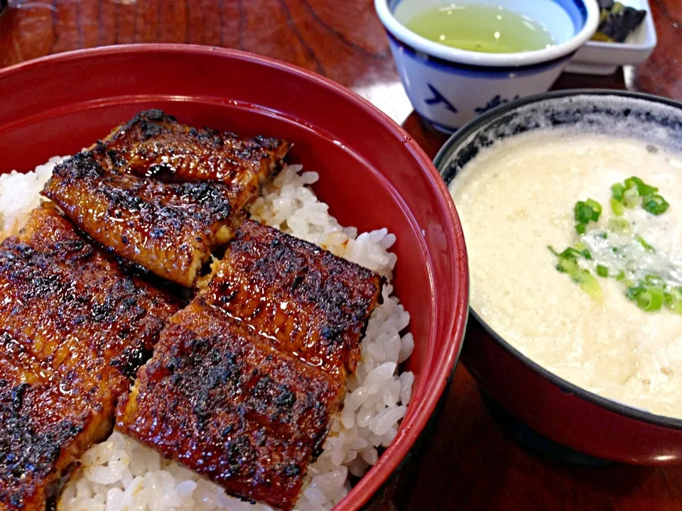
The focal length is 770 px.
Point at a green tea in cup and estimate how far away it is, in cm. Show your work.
Location: (481, 28)
Edge pixels: (407, 20), (553, 38)
Span in the image = √((553 − 407)² + (38 − 20)²) = 147 px
Physical span ≈ 6.2 cm
Distance = focal length × physical span / span in the image = 770 × 6.2 / 147 = 32.5 cm
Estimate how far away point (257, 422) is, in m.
0.195
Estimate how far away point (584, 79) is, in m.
0.333
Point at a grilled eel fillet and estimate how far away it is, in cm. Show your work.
Location: (164, 191)
Edge pixels: (45, 195), (277, 172)
Span in the image = √((277 − 45)² + (195 − 172)²) = 233 px
Physical span ≈ 7.0 cm
Distance = focal length × physical span / span in the image = 770 × 7.0 / 233 = 23.1 cm
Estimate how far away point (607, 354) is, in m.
0.225
